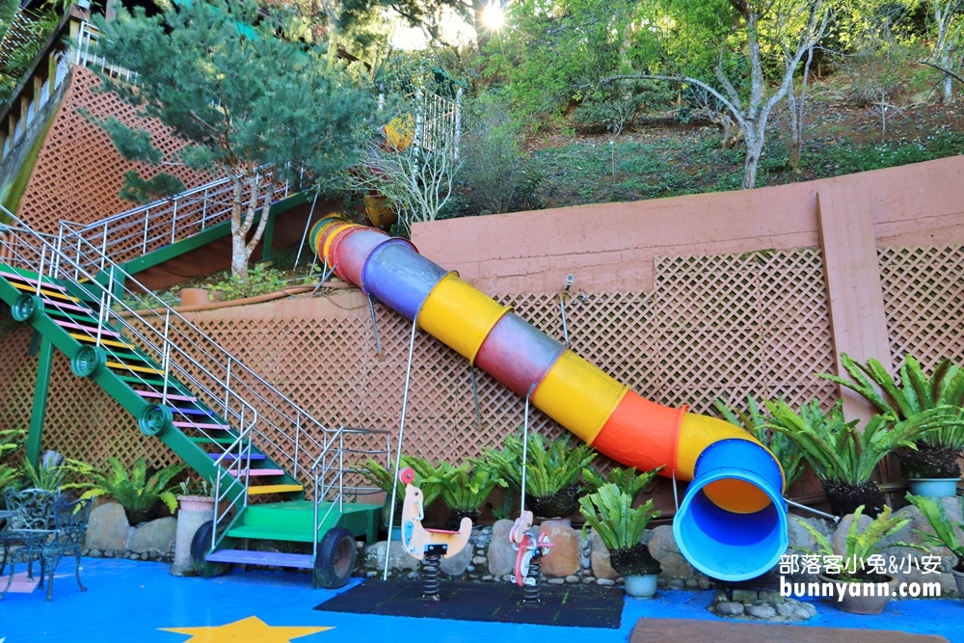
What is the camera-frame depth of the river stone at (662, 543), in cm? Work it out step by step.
Edges: (656, 526), (666, 557)
True span across the line of sight ≈ 29.4 cm
Span in the image = sqrt((666 - 656)^2 + (557 - 526)^2) = 33 px
Focal length ≈ 660 px
Depth = focal length * true span / span in the image = 660 * 29.4 / 33 = 588.0 cm
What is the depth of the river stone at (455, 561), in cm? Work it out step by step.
Edges: (440, 569), (473, 549)
True span across the line of sight ≈ 37.9 cm
Span in the image = sqrt((473 - 440)^2 + (569 - 549)^2) = 39 px
Depth = focal length * true span / span in the image = 660 * 37.9 / 39 = 641.4 cm
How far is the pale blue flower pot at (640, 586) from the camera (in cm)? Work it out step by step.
Edges: (624, 586), (657, 586)
True span across the line of sight ≈ 28.5 cm
Span in the image = 657 - 624 = 33 px
Depth = focal length * true span / span in the image = 660 * 28.5 / 33 = 570.0 cm
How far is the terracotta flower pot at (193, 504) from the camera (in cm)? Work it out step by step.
Edges: (178, 502), (214, 504)
True span across the line of sight ≈ 36.9 cm
Span in the image = sqrt((214 - 178)^2 + (504 - 502)^2) = 36 px
Depth = focal length * true span / span in the image = 660 * 36.9 / 36 = 676.5 cm
